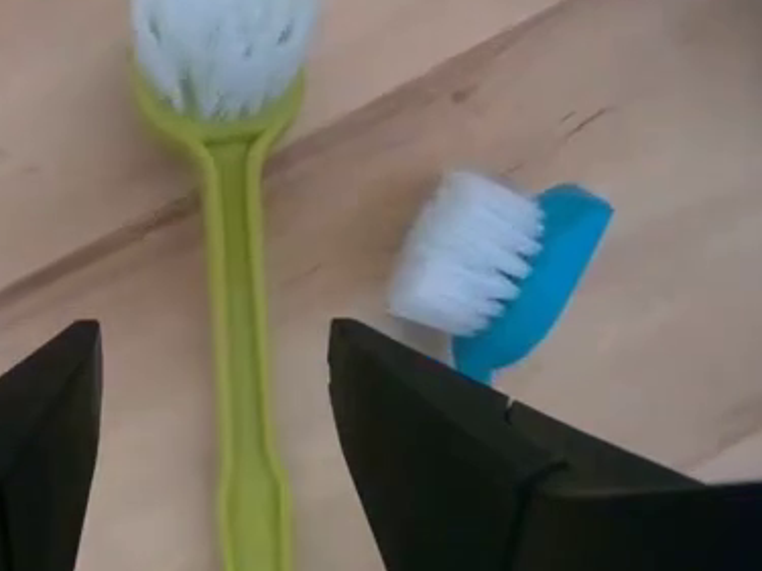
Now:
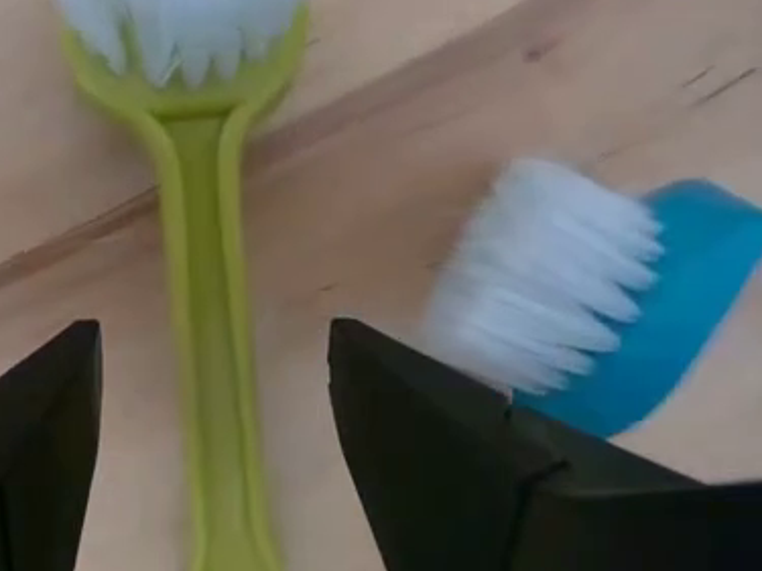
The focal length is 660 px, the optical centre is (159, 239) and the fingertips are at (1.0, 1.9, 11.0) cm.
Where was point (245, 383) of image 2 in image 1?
[262, 352]
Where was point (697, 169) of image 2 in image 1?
[576, 178]
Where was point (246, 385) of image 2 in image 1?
[263, 353]
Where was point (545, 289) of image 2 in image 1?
[471, 260]
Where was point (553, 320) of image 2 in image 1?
[477, 280]
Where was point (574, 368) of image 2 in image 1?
[491, 313]
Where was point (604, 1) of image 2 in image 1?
[505, 60]
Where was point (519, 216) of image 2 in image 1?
[452, 210]
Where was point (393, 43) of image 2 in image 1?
[362, 87]
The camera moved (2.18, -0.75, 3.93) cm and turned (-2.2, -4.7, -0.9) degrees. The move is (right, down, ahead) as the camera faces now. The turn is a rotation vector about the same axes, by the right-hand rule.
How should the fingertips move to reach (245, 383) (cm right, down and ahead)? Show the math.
Same point in image 1: (262, 352)
Lens distortion: small
With the camera's turn undone = (262, 352) rotated by (2.2, 4.7, 0.9) degrees = (316, 330)
Parallax in x = 316 − 245 = 71 px
Pixels from centre = 316 − 159 = 157 px
Depth = (focal length × move right − pixels from centre × move ahead) ÷ parallax = (660 × 2.18 − 157 × 3.93) ÷ 71 = (1438.8 − 617.01) ÷ 71 = 821.79 ÷ 71 = 11.6 cm
Right of the camera = (x − centre x) × depth ÷ focal length = (245 − 159) × 11.6 ÷ 660 = 1.5 cm
Down from the camera = (y − centre y) × depth ÷ focal length = (383 − 239) × 11.6 ÷ 660 = 2.5 cm
From the fingertips = (right, down, depth) − fingertips = (1.5, 2.5, 11.6) − (1.0, 1.9, 11.0) = (0.5, 0.6, 0.6) cm
Between the fingers? yes
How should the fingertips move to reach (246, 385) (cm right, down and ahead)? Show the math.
Same point in image 1: (263, 353)
Lens distortion: small
With the camera's turn undone = (263, 353) rotated by (2.2, 4.7, 0.9) degrees = (317, 331)
Parallax in x = 317 − 246 = 71 px
Pixels from centre = 317 − 159 = 158 px
Depth = (focal length × move right − pixels from centre × move ahead) ÷ parallax = (660 × 2.18 − 158 × 3.93) ÷ 71 = (1438.8 − 620.94) ÷ 71 = 817.86 ÷ 71 = 11.5 cm
Right of the camera = (x − centre x) × depth ÷ focal length = (246 − 159) × 11.5 ÷ 660 = 1.5 cm
Down from the camera = (y − centre y) × depth ÷ focal length = (385 − 239) × 11.5 ÷ 660 = 2.5 cm
From the fingertips = (right, down, depth) − fingertips = (1.5, 2.5, 11.5) − (1.0, 1.9, 11.0) = (0.5, 0.6, 0.5) cm
Between the fingers? yes
